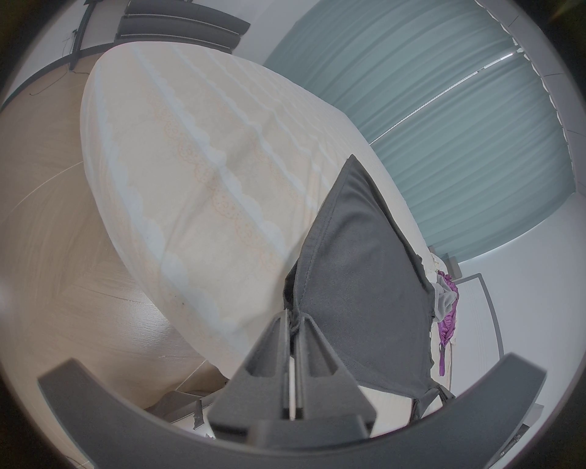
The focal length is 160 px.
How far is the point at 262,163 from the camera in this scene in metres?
0.161

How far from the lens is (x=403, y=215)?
26.14 inches

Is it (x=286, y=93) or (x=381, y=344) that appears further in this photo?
(x=286, y=93)

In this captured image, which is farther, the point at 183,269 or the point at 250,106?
the point at 250,106

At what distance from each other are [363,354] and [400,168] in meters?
1.705

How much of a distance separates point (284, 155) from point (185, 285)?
7.16 inches

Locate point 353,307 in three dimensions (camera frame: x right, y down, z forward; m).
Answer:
(0.069, 0.082, 0.160)

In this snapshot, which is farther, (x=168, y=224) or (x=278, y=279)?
(x=278, y=279)

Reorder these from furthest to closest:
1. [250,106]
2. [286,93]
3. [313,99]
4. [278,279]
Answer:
[313,99] → [286,93] → [250,106] → [278,279]

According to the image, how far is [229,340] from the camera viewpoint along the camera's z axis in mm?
91

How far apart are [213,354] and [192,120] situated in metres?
0.206

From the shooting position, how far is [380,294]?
0.207m

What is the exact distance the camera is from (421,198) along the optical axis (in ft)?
4.340

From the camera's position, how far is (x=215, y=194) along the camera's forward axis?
0.113m

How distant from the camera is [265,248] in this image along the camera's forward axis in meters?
0.124

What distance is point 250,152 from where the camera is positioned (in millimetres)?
155

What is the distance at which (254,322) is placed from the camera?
0.098 metres

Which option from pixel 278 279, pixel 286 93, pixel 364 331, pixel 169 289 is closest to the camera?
pixel 169 289

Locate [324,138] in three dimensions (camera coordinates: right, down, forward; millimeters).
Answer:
(78, -229, 339)

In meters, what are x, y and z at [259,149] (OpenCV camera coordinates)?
(-0.038, -0.097, 0.166)

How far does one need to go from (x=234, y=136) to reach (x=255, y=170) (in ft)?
0.155

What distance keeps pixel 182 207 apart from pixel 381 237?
31.8 cm

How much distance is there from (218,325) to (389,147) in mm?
1772
